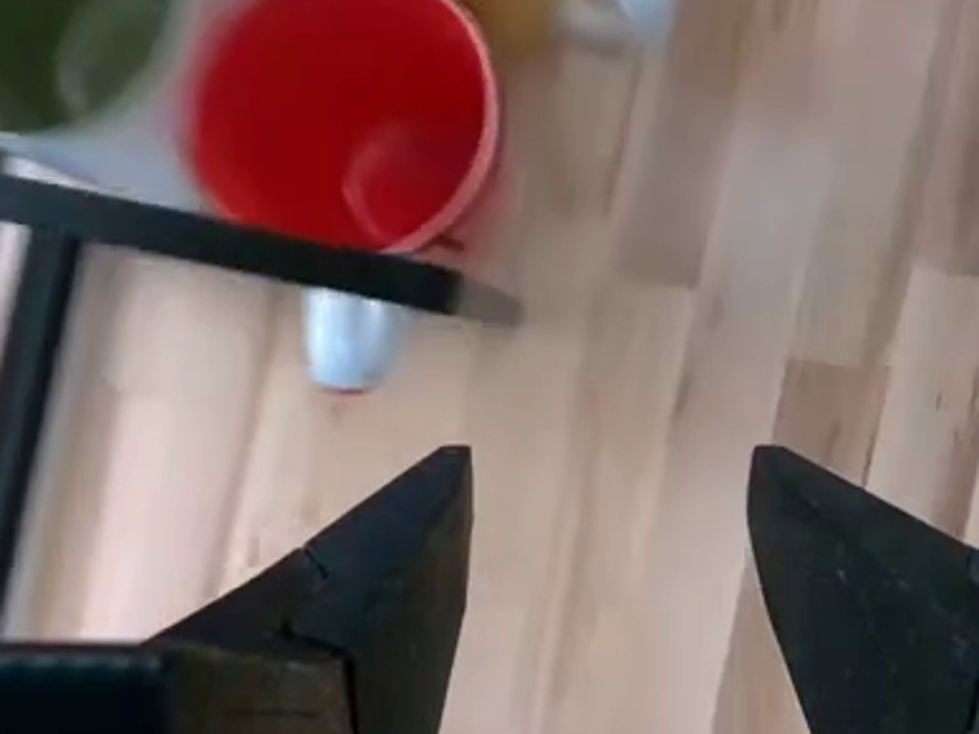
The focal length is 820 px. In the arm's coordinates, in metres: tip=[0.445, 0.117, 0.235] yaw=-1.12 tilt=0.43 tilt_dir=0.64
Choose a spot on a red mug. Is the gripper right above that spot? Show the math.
Red mug: at (341, 109)
Spot straight below the gripper: (624, 428)
Gap right in the image ≈ -0.090 m
Gap up in the image ≈ 0.107 m
Image right, in the arm's axes = (cos(yaw), sin(yaw)) = (cos(-1.12), sin(-1.12)) = (0.436, -0.900)
Image up, in the arm's axes = (-sin(yaw), cos(yaw)) = (0.900, 0.436)
Move = gap right * image right + gap up * image up = -0.090 * (0.436, -0.900) + 0.107 * (0.900, 0.436) = (0.057, 0.128) m
Goal = tip + move = (0.445, 0.117) + (0.057, 0.128) = (0.502, 0.245) m
Length of the move = sqrt(0.057^2 + 0.128^2) = 0.140 m
Lined up (within 0.02 m)? 0.140 >= 0.02, so no
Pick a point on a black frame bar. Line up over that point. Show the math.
Black frame bar: at (114, 220)
Spot straight below the gripper: (624, 428)
Gap right in the image ≈ -0.116 m
Gap up in the image ≈ 0.053 m
Image right, in the arm's axes = (cos(yaw), sin(yaw)) = (cos(-1.12), sin(-1.12)) = (0.436, -0.900)
Image up, in the arm's axes = (-sin(yaw), cos(yaw)) = (0.900, 0.436)
Move = gap right * image right + gap up * image up = -0.116 * (0.436, -0.900) + 0.053 * (0.900, 0.436) = (-0.003, 0.128) m
Goal = tip + move = (0.445, 0.117) + (-0.003, 0.128) = (0.442, 0.245) m
Length of the move = sqrt((-0.003)^2 + 0.128^2) = 0.128 m
Lined up already (within 0.02 m)? 0.128 >= 0.02, so no
